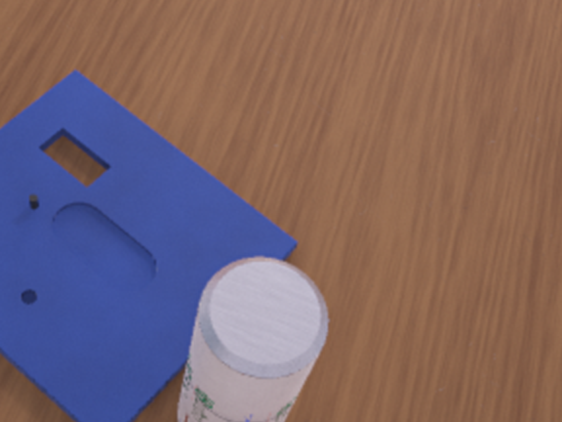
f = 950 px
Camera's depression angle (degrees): 58°
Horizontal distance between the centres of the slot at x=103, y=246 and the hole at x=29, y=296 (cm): 5cm
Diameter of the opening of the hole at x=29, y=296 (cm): 1cm
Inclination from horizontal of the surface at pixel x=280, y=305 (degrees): 0°
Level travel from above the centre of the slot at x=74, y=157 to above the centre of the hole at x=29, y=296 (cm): 9cm
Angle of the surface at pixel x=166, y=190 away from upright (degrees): 90°
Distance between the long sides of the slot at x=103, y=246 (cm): 3cm
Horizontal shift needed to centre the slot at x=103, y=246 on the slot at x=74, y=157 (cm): 6cm
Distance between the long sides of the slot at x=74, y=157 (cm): 2cm
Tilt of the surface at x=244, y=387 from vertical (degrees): 0°
